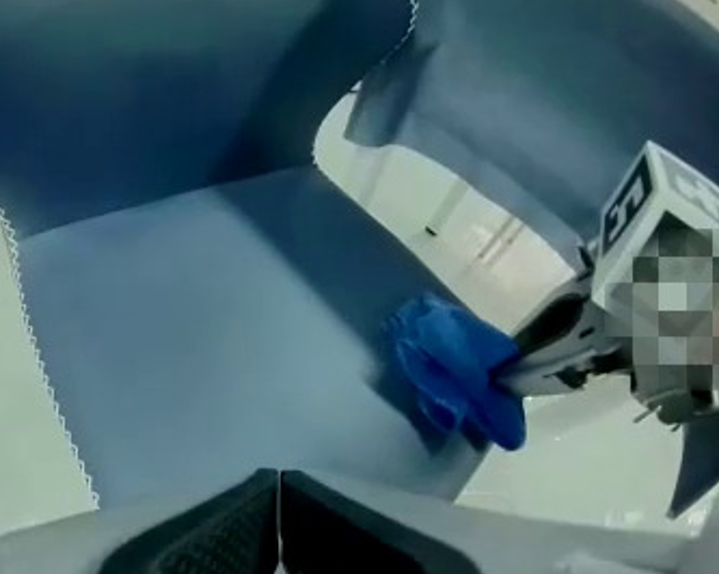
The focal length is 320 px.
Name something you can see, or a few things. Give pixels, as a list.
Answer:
- backrest [126,5]

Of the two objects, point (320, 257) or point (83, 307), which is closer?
point (83, 307)

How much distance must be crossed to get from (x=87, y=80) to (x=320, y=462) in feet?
1.07

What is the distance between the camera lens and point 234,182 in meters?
0.34

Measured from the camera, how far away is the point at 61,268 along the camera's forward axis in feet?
0.65

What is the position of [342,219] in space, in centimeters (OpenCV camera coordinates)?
(-1.9, -7.9, 37.8)

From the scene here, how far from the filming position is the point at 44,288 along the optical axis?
0.18m

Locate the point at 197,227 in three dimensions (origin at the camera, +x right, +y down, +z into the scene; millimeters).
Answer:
(-150, -59, 280)

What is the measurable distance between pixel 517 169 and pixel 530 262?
3.789ft

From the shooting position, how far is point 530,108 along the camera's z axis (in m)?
0.34

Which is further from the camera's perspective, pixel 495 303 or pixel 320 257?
pixel 495 303

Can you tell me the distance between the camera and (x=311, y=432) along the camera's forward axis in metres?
0.22

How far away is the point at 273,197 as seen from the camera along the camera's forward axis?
1.153 feet

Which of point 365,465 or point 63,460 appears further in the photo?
point 63,460

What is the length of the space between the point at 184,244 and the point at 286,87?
0.20m

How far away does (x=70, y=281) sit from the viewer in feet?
0.64

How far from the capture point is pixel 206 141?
0.922ft
